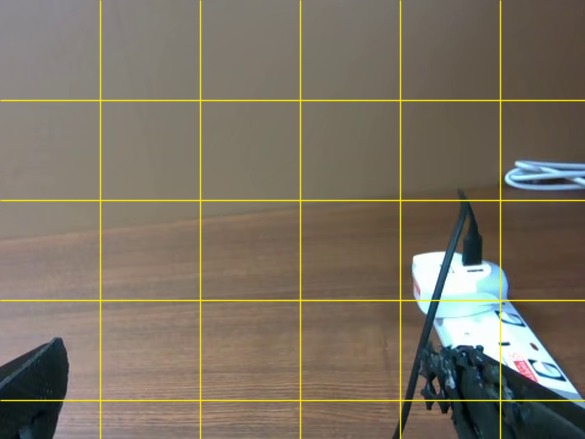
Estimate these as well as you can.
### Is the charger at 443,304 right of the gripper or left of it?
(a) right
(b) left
(a) right

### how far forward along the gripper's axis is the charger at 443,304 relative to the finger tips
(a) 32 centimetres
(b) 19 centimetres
(b) 19 centimetres

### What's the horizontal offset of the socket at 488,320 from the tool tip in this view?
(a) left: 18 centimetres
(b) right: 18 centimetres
(b) right: 18 centimetres

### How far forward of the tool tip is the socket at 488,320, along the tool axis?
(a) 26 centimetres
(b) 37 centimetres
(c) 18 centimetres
(c) 18 centimetres

